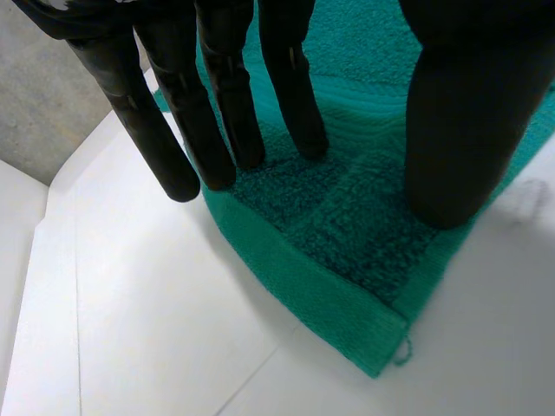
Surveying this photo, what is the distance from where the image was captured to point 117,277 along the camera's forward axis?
0.705ft

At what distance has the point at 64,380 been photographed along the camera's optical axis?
0.189 metres

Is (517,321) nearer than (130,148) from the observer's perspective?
Yes

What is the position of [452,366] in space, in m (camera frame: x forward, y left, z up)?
(0.086, -0.044, -0.040)

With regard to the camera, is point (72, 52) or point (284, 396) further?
point (72, 52)

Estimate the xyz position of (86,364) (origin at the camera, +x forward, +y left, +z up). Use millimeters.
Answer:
(184, 105, -84)

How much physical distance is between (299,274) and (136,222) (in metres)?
0.159

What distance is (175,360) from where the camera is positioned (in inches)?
5.68

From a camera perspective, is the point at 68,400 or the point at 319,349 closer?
the point at 319,349

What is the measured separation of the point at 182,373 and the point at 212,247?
0.059 meters

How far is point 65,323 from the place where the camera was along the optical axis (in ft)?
0.739

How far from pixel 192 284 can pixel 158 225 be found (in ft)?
0.231

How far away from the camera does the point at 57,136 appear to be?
525 mm

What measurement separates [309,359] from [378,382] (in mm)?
24

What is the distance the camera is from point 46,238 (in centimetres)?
35.9

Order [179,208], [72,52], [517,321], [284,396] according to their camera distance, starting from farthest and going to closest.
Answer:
1. [72,52]
2. [179,208]
3. [284,396]
4. [517,321]

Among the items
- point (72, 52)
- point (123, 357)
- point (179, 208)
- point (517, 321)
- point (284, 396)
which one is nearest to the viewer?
point (517, 321)

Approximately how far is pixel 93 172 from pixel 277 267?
13.09 inches

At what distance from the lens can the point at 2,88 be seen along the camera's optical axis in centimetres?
47.1

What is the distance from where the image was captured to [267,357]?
118 mm

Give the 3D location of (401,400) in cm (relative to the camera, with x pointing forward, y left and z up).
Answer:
(8.8, -3.2, -5.0)

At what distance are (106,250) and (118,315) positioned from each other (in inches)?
2.87

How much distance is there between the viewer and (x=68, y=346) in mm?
207
